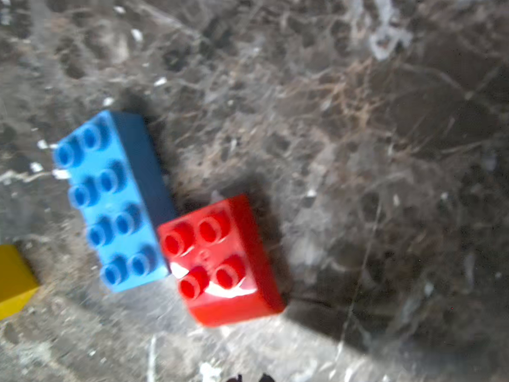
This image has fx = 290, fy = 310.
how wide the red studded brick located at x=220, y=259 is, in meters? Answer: 0.035 meters
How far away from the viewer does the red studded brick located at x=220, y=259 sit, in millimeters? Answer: 104 millimeters
